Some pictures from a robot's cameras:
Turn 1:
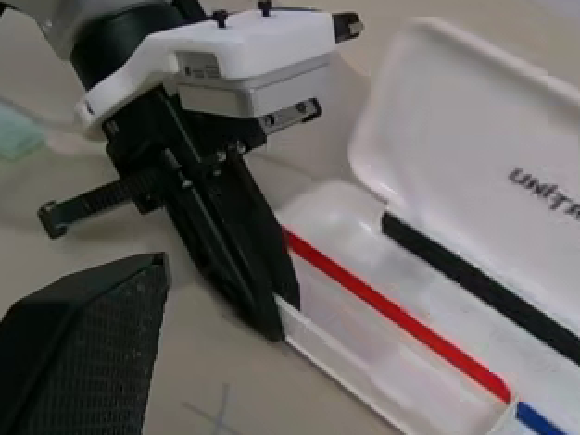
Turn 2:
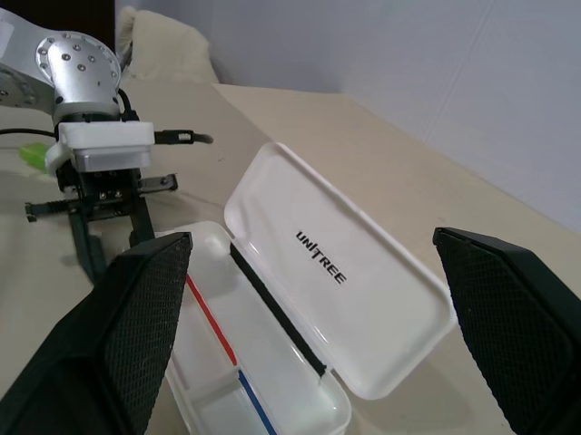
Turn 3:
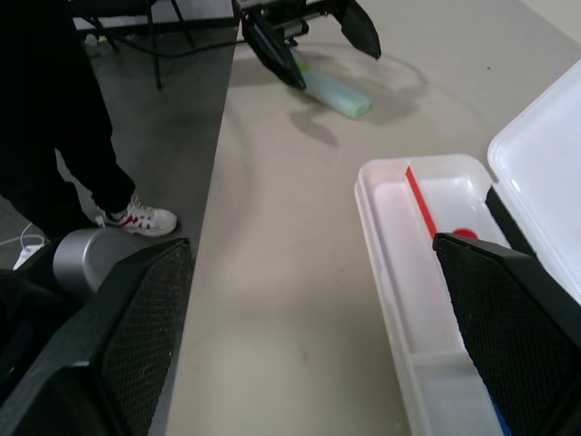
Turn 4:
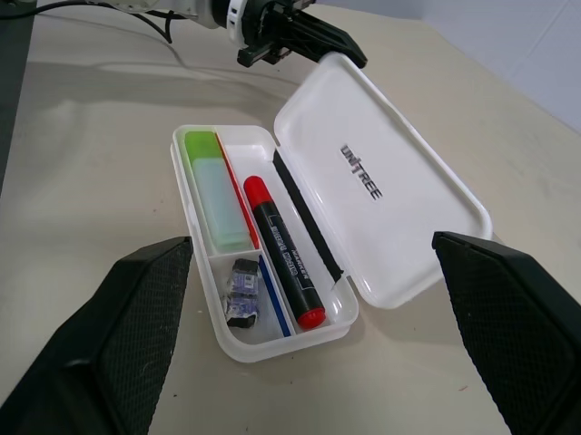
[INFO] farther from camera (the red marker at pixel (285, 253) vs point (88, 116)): Point (88, 116)
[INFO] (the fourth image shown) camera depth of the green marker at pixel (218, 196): 0.26 meters
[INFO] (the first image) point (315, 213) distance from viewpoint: 0.36 meters
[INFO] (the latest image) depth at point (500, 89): 0.63 meters
